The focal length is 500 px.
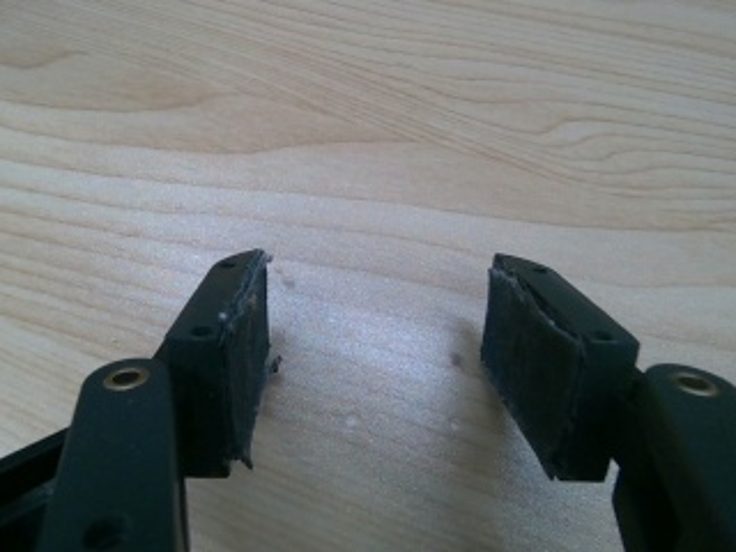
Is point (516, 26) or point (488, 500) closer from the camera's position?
point (488, 500)

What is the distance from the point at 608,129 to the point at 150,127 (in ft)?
0.427

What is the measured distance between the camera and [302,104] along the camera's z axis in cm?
14.5

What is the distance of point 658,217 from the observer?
13.2 cm

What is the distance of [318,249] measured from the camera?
0.120 meters

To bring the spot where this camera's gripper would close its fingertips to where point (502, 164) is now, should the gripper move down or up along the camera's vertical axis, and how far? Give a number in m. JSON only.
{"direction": "up", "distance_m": 0.037}

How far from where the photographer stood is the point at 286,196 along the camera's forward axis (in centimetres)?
12.8

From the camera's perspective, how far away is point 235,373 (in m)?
0.071

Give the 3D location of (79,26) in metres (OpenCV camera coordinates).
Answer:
(-0.095, -0.082, 0.157)

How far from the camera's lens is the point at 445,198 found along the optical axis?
131 mm

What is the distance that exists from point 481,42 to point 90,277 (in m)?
0.137

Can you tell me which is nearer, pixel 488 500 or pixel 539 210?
pixel 488 500

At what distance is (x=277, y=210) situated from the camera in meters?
0.126

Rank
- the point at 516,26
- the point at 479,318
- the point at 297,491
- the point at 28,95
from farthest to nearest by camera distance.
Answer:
1. the point at 516,26
2. the point at 28,95
3. the point at 479,318
4. the point at 297,491

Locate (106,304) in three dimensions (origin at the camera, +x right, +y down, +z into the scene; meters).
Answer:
(-0.059, 0.007, 0.110)

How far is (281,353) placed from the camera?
0.351 feet

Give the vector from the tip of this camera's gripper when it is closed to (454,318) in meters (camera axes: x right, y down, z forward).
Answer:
(0.017, 0.003, 0.001)

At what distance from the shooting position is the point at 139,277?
114 mm

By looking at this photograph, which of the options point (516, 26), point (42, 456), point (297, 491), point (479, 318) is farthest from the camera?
point (516, 26)

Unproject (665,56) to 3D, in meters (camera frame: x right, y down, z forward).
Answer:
(0.095, -0.071, 0.166)

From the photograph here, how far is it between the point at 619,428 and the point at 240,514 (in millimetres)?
66

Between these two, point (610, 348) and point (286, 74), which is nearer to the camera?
point (610, 348)

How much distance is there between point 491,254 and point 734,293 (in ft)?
0.188

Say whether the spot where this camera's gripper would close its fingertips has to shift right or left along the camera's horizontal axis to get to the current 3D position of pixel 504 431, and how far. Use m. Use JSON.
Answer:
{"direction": "right", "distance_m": 0.026}

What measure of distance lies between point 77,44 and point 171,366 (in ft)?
0.456

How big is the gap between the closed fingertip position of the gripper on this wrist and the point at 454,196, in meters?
0.039
